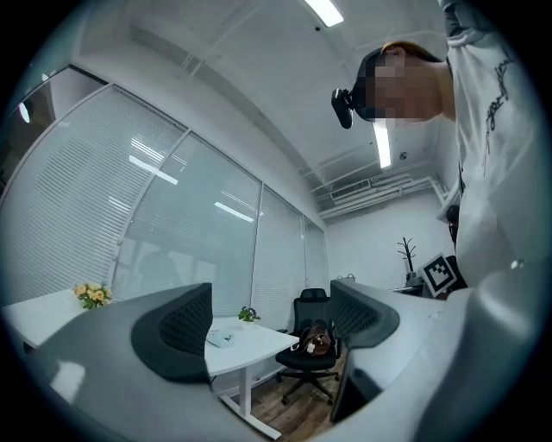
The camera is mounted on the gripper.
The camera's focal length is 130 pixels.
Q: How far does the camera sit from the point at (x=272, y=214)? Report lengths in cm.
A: 171.5 centimeters
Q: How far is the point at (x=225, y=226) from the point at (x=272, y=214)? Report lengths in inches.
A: 28.6 inches
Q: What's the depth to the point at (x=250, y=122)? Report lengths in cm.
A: 192.5 centimeters
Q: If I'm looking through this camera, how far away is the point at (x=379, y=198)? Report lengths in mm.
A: 2431 millimeters
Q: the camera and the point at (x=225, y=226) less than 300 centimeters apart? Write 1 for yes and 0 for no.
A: 1
